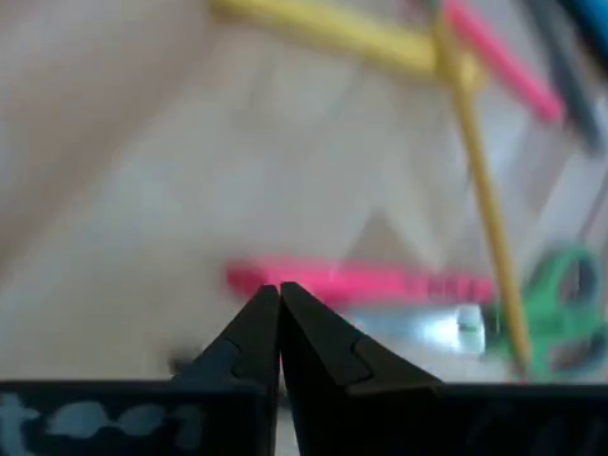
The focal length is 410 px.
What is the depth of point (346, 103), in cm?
16.5
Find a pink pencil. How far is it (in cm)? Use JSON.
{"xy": [528, 88], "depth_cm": 21.8}
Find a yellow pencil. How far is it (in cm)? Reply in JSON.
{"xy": [443, 37], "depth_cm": 18.7}
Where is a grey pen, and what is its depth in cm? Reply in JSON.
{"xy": [568, 84], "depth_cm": 23.3}
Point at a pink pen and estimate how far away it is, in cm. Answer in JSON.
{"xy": [351, 285], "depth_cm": 15.9}
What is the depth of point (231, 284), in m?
0.143
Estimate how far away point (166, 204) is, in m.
0.133
